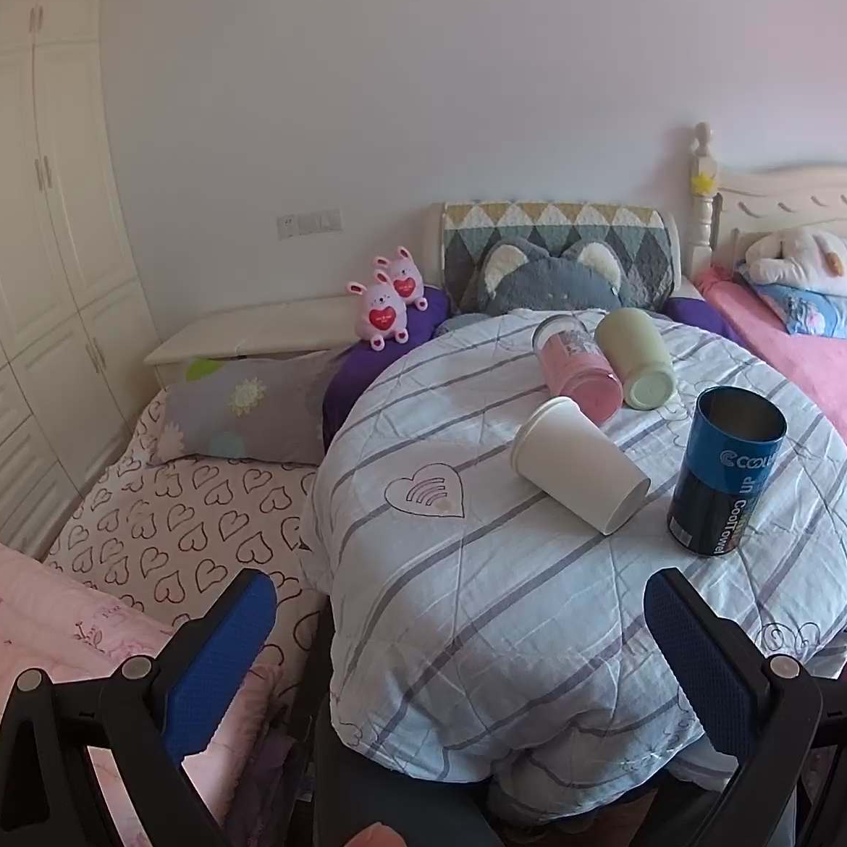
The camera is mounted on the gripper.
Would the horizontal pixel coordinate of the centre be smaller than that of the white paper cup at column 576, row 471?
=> yes
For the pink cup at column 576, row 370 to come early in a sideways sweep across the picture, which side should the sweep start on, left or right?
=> right
